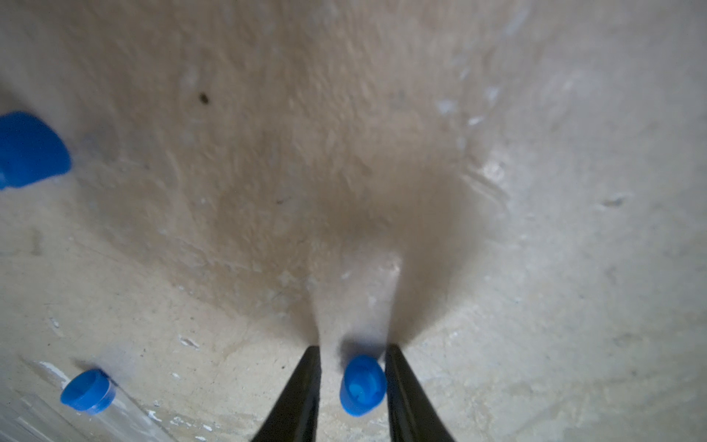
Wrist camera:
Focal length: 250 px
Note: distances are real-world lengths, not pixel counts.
A straight line from the point at (268,222) to the point at (229,150) would be 20 mm long.
The depth at the point at (229,150) is 61 mm.
In camera coordinates, the point at (213,208) has a depth of 71 mm.
Along the camera's viewing axis, the point at (268,222) is 71 mm out.
Seen from the camera, the point at (514,288) lies at a depth of 72 mm.
The point at (143,150) is at a depth of 64 mm.
The actual distance between the point at (213,208) and the point at (514,288) is close to 90 mm.
